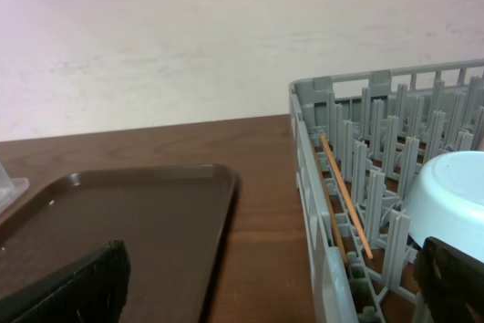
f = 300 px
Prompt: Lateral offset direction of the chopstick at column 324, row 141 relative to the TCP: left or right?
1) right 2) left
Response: 1) right

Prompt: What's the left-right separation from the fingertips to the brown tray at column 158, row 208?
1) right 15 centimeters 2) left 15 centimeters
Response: 2) left 15 centimeters

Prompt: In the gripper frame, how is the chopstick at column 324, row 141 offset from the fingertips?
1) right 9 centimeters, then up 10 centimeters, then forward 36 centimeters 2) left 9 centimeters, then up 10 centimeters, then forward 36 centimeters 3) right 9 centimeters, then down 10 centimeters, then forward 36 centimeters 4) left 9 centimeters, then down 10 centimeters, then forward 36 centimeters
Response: 3) right 9 centimeters, then down 10 centimeters, then forward 36 centimeters

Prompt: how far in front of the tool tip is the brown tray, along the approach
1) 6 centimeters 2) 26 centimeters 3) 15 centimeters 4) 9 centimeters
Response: 2) 26 centimeters

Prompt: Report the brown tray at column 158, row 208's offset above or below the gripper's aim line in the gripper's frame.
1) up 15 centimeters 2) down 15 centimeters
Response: 2) down 15 centimeters

